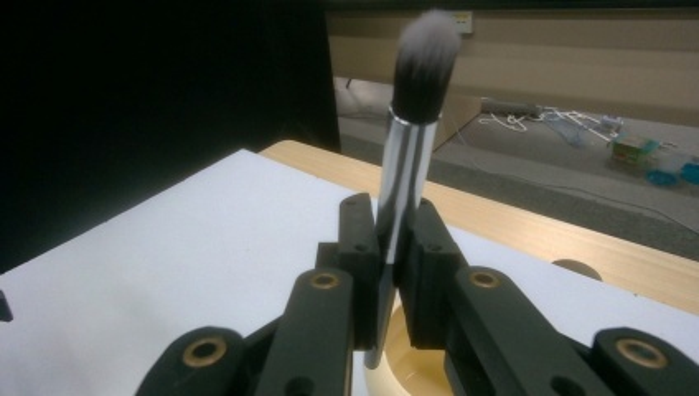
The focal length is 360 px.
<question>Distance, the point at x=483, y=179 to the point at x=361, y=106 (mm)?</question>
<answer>1146 mm</answer>
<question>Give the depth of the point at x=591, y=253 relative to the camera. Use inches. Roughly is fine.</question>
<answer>15 in</answer>
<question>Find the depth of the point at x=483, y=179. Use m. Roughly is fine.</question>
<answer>1.63 m</answer>
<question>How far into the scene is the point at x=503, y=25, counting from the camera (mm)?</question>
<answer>1364 mm</answer>
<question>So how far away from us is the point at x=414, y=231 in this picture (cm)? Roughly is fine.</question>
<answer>8 cm</answer>
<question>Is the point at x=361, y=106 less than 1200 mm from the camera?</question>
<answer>no</answer>
